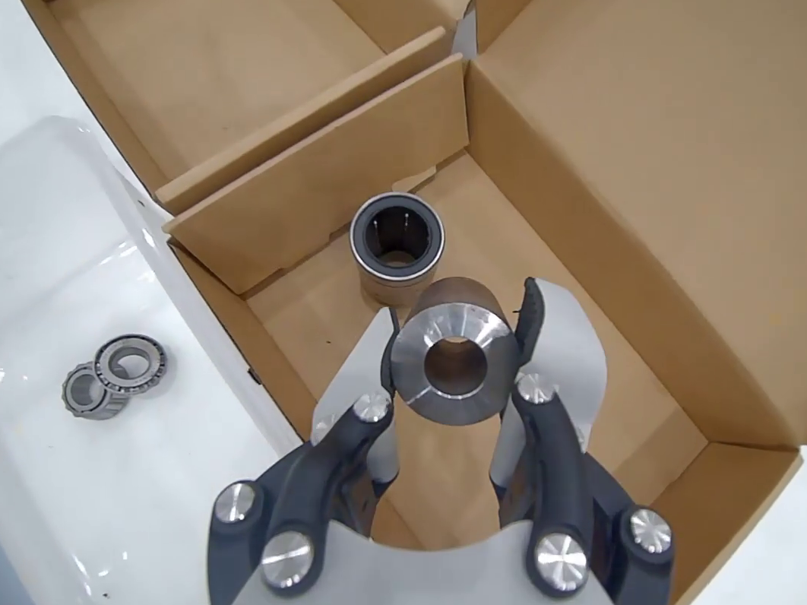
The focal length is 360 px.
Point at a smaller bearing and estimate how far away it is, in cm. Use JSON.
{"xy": [84, 388], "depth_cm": 22.0}
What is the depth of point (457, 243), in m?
0.268
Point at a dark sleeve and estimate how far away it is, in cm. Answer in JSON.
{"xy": [396, 251], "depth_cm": 23.8}
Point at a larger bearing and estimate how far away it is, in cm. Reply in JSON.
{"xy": [131, 364], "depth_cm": 22.9}
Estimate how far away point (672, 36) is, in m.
0.176
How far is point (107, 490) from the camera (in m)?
0.217
